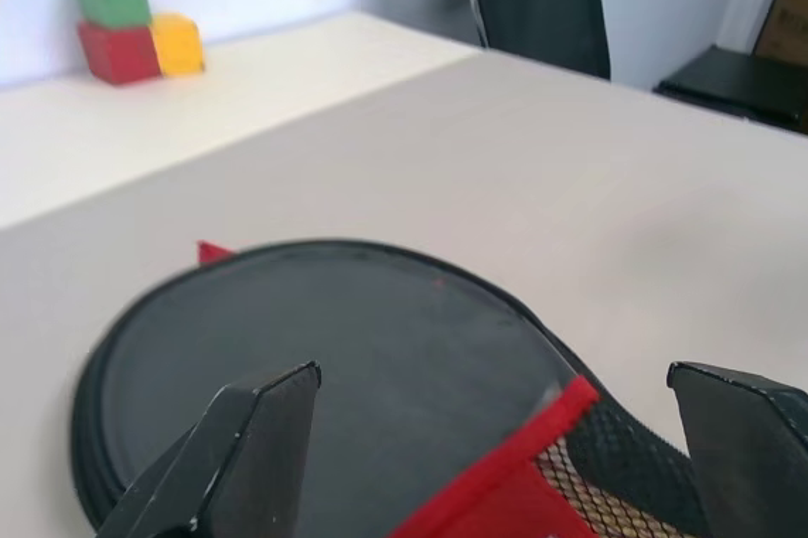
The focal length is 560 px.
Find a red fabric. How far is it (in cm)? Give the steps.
Location: (119, 54)
Edge pixels: (86, 56), (152, 42)
Apparent size = sqrt((152 - 86)^2 + (56 - 42)^2) = 67 px
Physical size: about 6.2 cm
Distance from the camera = focal length * physical size / apparent size = 560 * 6.2 / 67 = 51.8 cm
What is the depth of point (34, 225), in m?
0.324
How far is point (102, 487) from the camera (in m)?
0.177
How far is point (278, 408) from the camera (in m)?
0.083
